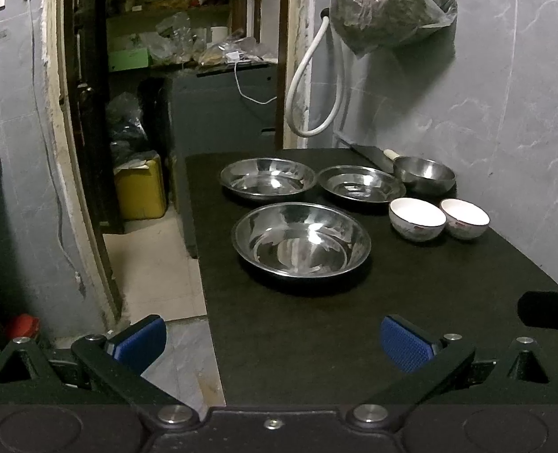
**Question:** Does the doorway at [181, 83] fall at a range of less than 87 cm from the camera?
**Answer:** no

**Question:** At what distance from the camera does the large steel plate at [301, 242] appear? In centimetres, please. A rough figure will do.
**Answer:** 43 cm

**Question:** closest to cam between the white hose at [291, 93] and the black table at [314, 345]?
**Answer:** the black table

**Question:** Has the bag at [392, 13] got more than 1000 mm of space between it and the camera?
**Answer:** no

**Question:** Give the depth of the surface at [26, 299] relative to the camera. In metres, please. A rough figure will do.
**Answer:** 0.97 m

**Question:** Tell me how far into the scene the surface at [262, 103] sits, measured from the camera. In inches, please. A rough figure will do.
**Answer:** 53 in

